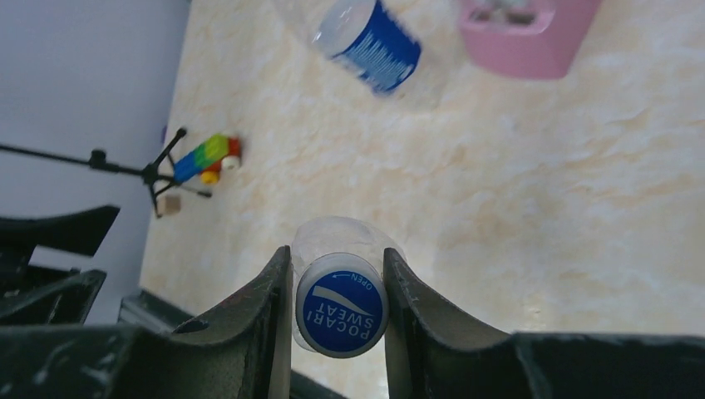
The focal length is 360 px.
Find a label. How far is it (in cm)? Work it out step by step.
Location: (380, 57)
Edges: (360, 79), (401, 28)
Size in the image = √((401 - 360)² + (79 - 28)²) = 65 px
True size ≈ 5.4 cm
Distance from the camera = focal length × true size / size in the image = 360 × 5.4 / 65 = 29.9 cm
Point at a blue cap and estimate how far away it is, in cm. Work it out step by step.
Location: (341, 295)
Edges: (342, 253), (342, 357)
Size in the image = 357 - 253 = 104 px
True size ≈ 3.2 cm
Distance from the camera = focal length × true size / size in the image = 360 × 3.2 / 104 = 11.1 cm
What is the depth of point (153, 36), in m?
0.81
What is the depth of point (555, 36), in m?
0.28
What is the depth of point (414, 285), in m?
0.10
